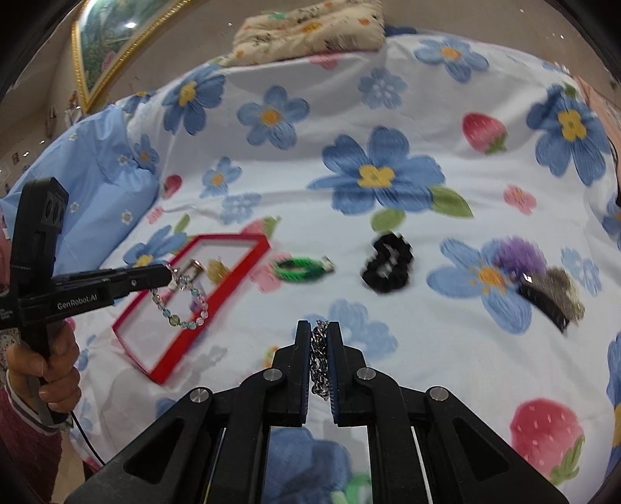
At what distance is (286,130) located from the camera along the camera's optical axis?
0.504 meters

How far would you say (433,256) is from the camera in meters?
0.293

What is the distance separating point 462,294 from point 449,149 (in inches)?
14.39

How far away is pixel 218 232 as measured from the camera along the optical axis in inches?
20.22

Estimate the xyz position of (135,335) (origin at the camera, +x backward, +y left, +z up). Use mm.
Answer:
(-320, 316, -120)

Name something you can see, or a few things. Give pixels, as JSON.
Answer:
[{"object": "chain", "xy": [319, 361]}]

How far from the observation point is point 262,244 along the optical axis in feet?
1.267

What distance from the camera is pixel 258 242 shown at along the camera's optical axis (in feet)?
1.242

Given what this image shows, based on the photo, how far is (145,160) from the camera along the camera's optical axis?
67.3 cm

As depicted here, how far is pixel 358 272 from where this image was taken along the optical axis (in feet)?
0.994

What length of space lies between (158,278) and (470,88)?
647 mm

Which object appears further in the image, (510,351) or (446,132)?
(446,132)

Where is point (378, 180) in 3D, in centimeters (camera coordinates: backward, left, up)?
(-45.7, -12.9, 17.6)

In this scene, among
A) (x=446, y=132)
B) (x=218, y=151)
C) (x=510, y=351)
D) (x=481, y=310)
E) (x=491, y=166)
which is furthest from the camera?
(x=218, y=151)

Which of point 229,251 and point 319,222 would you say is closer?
point 319,222

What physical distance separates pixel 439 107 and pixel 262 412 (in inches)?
23.11

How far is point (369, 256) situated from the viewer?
1.044 feet

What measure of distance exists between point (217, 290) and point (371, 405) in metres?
0.288
